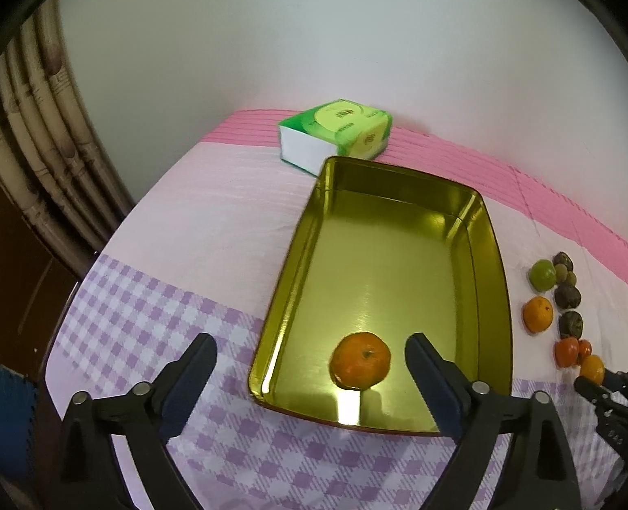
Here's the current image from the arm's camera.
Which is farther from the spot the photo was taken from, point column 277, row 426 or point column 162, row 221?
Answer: point column 162, row 221
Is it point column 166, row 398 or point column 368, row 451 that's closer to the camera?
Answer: point column 166, row 398
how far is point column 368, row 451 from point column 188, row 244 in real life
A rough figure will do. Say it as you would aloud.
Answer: twenty-six centimetres
